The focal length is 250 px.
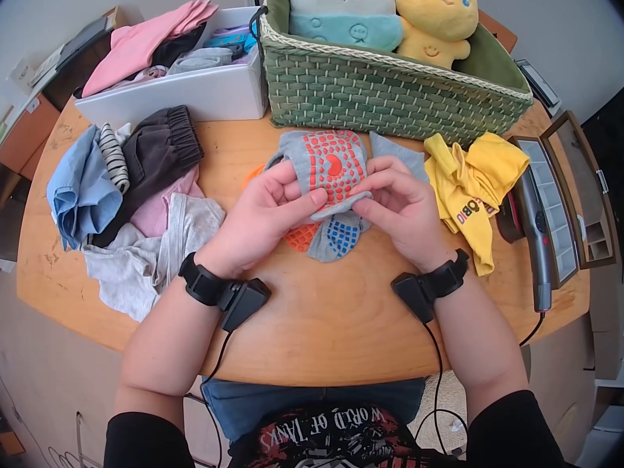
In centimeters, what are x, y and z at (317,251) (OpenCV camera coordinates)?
(0.7, 2.2, 30.3)

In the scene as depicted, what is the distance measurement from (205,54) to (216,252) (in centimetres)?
28.7

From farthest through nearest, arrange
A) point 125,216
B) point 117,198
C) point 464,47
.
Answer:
point 464,47
point 125,216
point 117,198

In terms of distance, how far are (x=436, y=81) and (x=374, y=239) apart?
0.219 meters

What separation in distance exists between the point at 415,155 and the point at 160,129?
355 millimetres

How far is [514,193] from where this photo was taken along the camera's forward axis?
29.5cm

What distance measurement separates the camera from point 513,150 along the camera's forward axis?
0.823ft

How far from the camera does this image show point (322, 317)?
0.303m

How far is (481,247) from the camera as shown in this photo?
28.3 cm

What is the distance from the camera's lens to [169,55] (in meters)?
0.238

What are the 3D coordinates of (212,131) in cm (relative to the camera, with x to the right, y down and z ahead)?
(-16.1, -16.6, 35.2)

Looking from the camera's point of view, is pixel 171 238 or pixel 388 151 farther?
pixel 388 151

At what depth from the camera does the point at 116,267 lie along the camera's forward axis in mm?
244

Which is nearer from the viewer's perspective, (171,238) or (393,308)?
(171,238)

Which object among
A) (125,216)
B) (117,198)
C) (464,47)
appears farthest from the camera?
(464,47)

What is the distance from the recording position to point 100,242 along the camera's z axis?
0.254 m

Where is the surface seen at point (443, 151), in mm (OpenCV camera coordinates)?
(181, -110, 289)

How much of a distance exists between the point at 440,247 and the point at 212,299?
0.839 feet

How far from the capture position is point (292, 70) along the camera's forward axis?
240 millimetres

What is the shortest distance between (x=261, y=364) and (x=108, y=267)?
0.798ft

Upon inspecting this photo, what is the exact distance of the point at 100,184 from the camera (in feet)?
0.667

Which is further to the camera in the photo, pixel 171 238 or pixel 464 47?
pixel 464 47

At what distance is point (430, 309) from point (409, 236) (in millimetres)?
112
